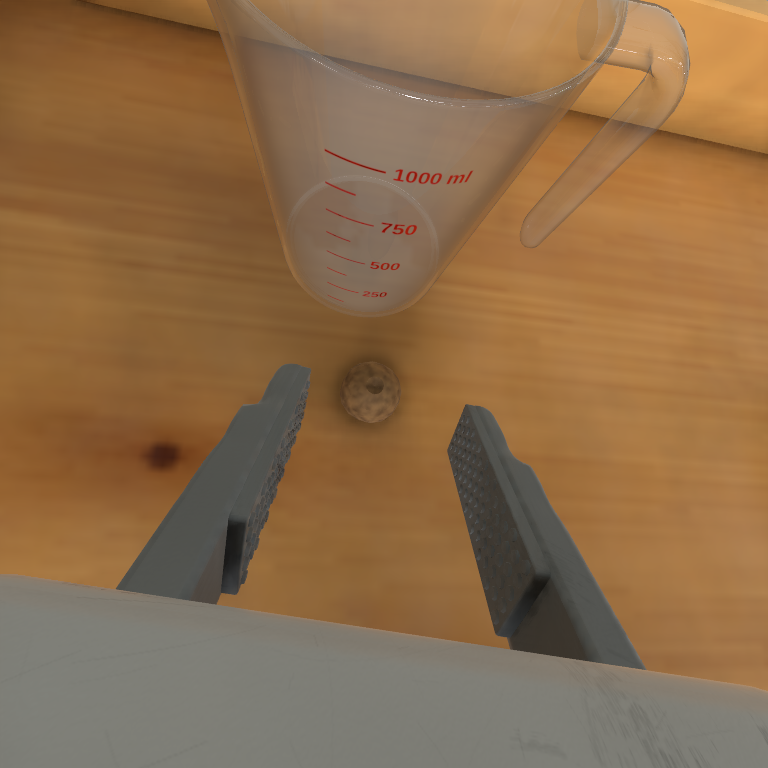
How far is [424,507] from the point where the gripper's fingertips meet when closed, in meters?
0.089

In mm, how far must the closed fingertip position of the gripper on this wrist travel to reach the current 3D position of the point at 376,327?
90

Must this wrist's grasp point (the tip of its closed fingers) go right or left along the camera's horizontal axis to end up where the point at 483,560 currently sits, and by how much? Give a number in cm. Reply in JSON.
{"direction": "right", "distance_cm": 2.6}

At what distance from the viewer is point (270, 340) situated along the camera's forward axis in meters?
0.214

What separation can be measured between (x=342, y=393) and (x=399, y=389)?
29 millimetres

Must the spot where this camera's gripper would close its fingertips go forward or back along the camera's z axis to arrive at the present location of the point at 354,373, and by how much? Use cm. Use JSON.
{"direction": "forward", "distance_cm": 4.3}

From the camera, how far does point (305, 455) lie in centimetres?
20.3

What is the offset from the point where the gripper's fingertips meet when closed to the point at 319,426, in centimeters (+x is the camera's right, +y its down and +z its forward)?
(-3.5, 1.7, 6.1)

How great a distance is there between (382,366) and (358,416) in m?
0.028

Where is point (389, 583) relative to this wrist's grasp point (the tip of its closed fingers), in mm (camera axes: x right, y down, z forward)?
(3, 97, 49)

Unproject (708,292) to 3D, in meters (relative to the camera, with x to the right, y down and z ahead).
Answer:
(0.240, -0.068, 0.277)

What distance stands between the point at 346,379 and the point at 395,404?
28 millimetres

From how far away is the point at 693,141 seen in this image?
1.027 feet

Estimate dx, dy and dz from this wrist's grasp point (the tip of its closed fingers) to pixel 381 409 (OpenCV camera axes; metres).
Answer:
(-0.001, 0.006, 0.041)

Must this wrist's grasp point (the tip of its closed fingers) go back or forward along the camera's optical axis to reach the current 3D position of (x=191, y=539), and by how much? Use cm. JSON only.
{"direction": "back", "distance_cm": 8.5}

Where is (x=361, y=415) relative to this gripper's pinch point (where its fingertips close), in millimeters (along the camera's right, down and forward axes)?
(-11, 10, 44)

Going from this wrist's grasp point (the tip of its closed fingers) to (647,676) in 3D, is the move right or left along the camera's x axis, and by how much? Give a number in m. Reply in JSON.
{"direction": "right", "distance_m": 0.034}

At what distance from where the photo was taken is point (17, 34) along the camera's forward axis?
9.14 inches

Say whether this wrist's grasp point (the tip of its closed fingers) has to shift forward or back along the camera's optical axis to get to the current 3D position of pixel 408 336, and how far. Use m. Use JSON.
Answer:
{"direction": "forward", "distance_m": 0.083}

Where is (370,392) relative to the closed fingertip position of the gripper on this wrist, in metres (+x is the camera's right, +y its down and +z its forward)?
(-0.006, -0.002, 0.038)
